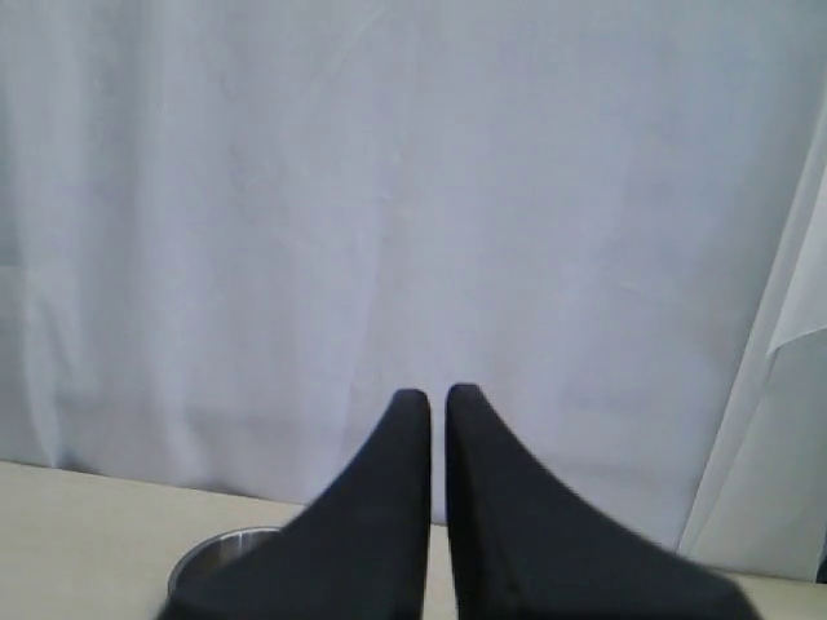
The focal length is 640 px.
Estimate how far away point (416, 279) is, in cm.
81.1
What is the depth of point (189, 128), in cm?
79.1
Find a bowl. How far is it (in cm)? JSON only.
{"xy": [225, 548], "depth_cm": 74.0}
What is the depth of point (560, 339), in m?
0.809
